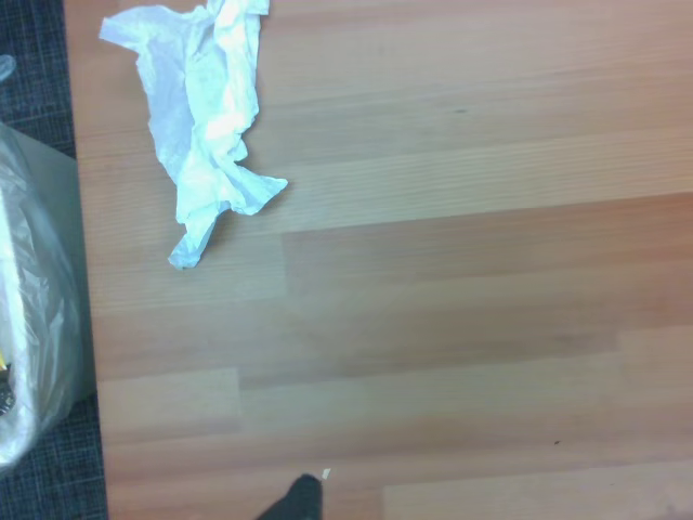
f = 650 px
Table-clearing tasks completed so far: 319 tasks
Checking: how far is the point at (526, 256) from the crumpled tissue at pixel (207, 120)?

0.232 meters

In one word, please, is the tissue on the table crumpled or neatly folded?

Crumpled

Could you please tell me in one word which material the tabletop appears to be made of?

Wood

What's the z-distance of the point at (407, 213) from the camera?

0.440 meters

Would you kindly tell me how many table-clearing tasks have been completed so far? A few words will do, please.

319 tasks completed

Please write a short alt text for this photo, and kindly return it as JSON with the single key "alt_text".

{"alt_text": "A crumpled white tissue on a wooden tabletop, with a bin lined with a clear plastic bag beside it."}

